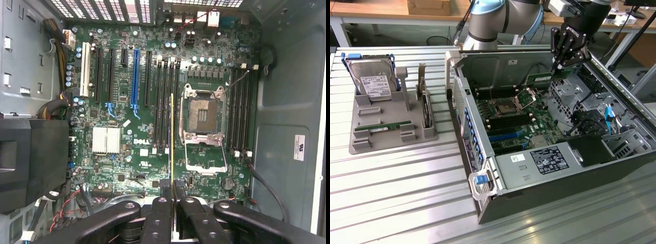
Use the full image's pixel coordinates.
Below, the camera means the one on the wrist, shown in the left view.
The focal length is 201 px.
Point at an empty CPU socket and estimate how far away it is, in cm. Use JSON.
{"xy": [204, 119], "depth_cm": 33.9}
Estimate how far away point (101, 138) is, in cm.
33.1
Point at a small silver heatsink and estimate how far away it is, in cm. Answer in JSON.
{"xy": [107, 140], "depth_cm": 33.2}
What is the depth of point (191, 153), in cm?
34.2
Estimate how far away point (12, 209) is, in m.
0.215
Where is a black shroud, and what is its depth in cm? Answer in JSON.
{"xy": [30, 162], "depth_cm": 22.2}
